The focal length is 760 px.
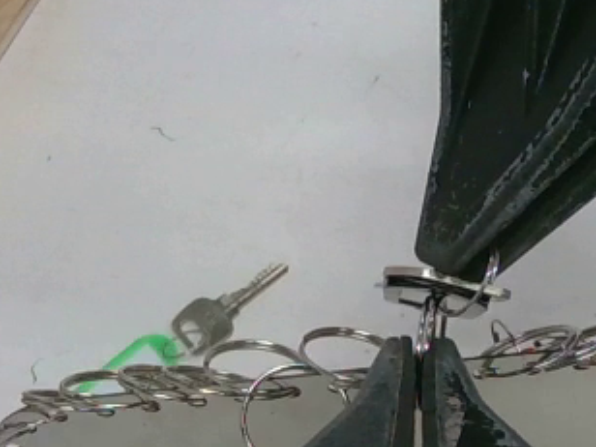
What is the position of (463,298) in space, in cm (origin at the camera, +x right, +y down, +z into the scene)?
(3.0, 1.4, 13.5)

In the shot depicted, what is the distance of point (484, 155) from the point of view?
125mm

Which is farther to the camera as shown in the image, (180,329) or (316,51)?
(316,51)

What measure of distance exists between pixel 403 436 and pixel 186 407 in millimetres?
92

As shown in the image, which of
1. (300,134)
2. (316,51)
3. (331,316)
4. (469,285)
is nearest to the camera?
(469,285)

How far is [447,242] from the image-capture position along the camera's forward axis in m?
0.130

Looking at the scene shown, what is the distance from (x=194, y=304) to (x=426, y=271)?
0.201 m

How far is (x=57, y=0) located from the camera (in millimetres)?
497

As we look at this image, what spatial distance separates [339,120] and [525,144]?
0.264m

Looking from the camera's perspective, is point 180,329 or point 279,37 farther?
point 279,37

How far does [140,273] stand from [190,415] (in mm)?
174

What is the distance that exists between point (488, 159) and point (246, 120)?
0.905 feet

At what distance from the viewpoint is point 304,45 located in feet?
1.374

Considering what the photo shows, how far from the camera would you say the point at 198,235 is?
350 mm

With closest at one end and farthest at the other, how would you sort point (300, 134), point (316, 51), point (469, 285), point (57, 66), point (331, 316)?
1. point (469, 285)
2. point (331, 316)
3. point (300, 134)
4. point (316, 51)
5. point (57, 66)

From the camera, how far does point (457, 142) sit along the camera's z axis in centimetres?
13.3

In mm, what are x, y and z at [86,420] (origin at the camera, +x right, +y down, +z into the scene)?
(-47, 45, 179)

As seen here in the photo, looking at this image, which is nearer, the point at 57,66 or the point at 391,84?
the point at 391,84

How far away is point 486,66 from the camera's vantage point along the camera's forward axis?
13.0cm

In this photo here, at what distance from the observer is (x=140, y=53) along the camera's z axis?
446mm

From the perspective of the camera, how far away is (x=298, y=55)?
0.415 m

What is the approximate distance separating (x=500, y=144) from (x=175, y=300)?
22.9cm

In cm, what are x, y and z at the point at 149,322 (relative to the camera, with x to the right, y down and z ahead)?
(-6.0, 4.1, 32.6)
